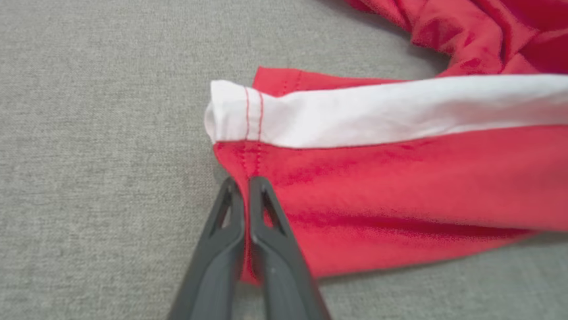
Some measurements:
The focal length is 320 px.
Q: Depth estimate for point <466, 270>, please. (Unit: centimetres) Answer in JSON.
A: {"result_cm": 12.3}
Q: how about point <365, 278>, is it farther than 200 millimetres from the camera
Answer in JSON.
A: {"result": false}
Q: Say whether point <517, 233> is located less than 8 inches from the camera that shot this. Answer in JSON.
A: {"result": true}
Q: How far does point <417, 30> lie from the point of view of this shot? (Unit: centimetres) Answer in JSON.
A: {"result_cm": 19.3}
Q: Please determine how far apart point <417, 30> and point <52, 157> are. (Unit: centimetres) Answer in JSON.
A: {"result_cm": 19.9}
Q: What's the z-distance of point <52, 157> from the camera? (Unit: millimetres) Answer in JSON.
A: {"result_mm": 122}
